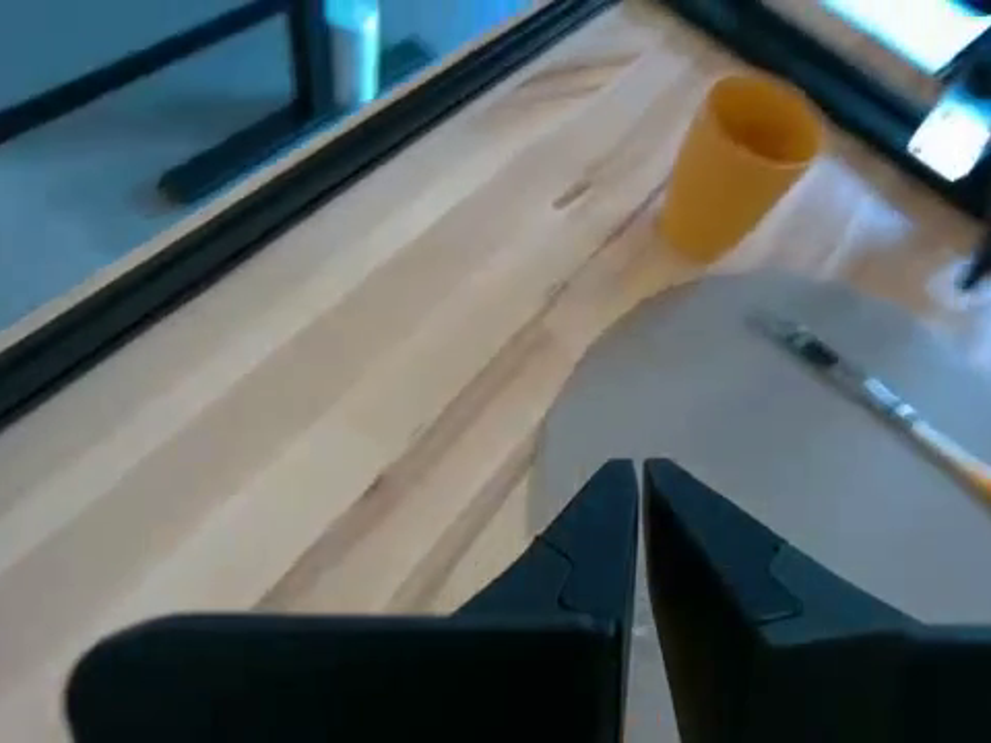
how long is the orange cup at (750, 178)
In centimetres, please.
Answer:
About 11.8 cm
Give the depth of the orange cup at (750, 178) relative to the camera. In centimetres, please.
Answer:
About 38.1 cm
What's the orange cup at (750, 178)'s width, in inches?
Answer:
About 2.6 in
